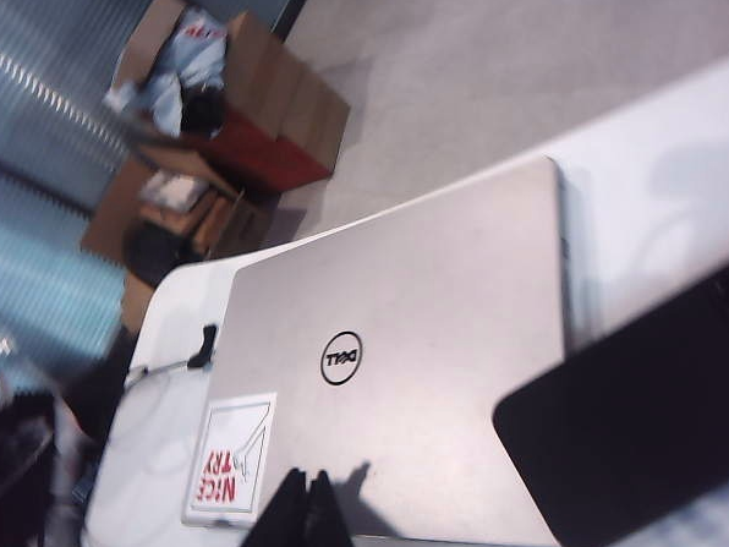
### Which is further off, the spot at pixel x=53, y=203 or the spot at pixel x=410, y=499? Reply in plain English.
The spot at pixel x=53, y=203 is the farther one.

### Which is further off, the spot at pixel x=341, y=459 or the spot at pixel x=378, y=191? Reply in plain English.
The spot at pixel x=378, y=191 is the farther one.

### Which is further off, the spot at pixel x=78, y=241 or the spot at pixel x=518, y=184? Reply in plain English.
The spot at pixel x=78, y=241 is the farther one.

### Is the spot at pixel x=621, y=224 less than 20 centimeters away from where the picture was taken? Return a boolean.
False

### Judging from the image, how far is the spot at pixel x=378, y=191 from the spot at pixel x=518, y=184? Reply in plain English.
I get 128.7 centimeters.

